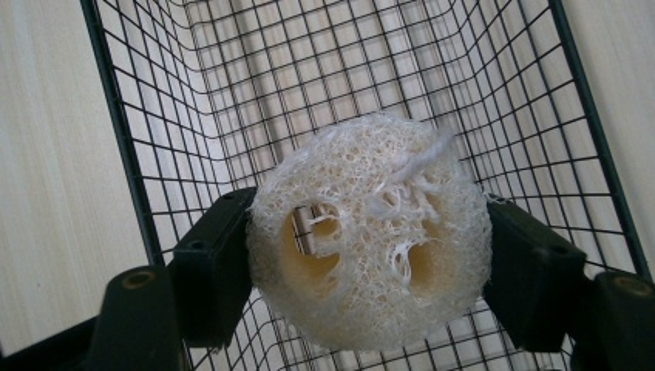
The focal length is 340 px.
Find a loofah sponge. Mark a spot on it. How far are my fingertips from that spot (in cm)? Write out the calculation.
Where the fingertips would meet: pixel (353, 211), depth ≈ 11.2 cm
Loofah sponge: pixel (369, 232), depth ≈ 7.2 cm
Ahead = object depth - fingertip depth = 7.2 - 11.2 = -4.0 cm
Right of the fingertips ≈ 0.0 cm
Down from the fingertips ≈ 0.2 cm
Distance = sqrt(ahead^2 + right^2 + down^2) = sqrt((-4.0)^2 + 0.0^2 + 0.2^2) = 4.0 cm
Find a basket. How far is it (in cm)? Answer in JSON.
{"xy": [230, 74], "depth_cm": 18.9}
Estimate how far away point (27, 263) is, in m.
0.194
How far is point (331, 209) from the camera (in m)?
0.075
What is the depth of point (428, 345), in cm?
17.8
